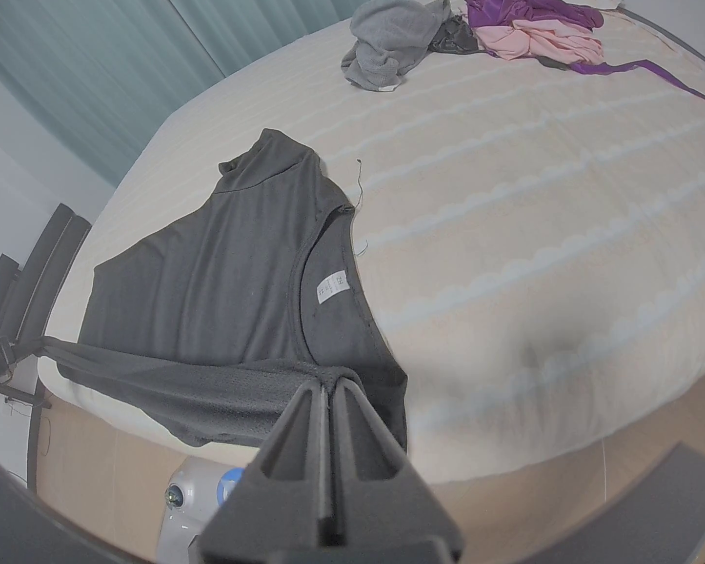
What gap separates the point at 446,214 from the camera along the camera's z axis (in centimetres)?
22.8

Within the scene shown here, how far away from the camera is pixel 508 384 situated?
0.158 metres

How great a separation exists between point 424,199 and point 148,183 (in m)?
0.768

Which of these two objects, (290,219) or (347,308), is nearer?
(347,308)

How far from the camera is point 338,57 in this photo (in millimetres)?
505

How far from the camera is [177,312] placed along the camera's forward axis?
27.7 centimetres

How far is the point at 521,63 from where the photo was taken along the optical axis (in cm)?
28.8

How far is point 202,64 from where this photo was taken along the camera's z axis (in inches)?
40.69

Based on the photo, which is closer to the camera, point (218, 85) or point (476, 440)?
point (476, 440)

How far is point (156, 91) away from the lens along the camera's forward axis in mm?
1095

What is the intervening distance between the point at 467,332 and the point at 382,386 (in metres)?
0.073

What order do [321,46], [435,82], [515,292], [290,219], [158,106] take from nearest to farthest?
[515,292]
[290,219]
[435,82]
[321,46]
[158,106]

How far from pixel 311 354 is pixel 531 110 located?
1.246 ft

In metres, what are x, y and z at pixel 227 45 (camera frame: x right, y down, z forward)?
(-0.700, -1.367, 0.969)

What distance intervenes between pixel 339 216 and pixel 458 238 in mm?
122

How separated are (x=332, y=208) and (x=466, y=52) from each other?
427 mm

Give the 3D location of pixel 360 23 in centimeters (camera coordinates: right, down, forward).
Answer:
(3.1, -47.3, 32.8)

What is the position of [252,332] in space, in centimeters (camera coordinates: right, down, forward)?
(-9.5, 5.0, 23.1)

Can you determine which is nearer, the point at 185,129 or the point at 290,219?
the point at 290,219

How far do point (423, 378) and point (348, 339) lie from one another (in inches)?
2.52

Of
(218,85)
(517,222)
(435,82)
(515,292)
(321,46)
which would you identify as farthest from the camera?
(218,85)

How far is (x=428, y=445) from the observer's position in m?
0.160

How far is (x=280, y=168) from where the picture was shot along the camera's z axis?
0.326 meters
